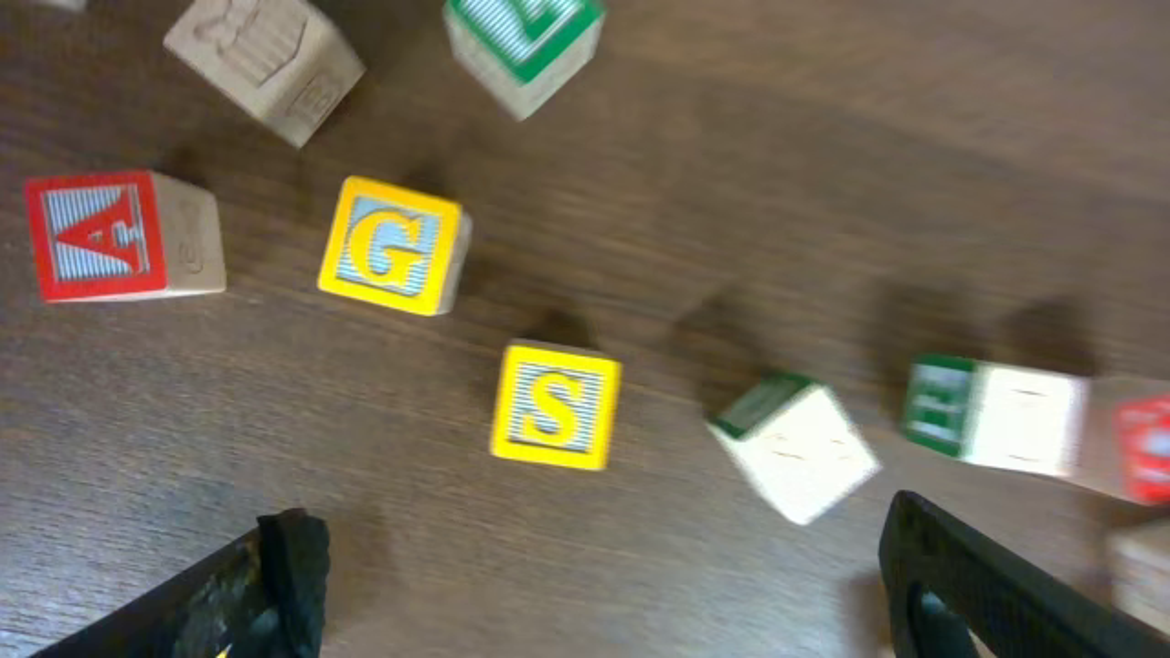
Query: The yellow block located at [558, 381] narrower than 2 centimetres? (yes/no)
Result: no
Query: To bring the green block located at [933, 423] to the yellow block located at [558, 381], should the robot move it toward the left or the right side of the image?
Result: left
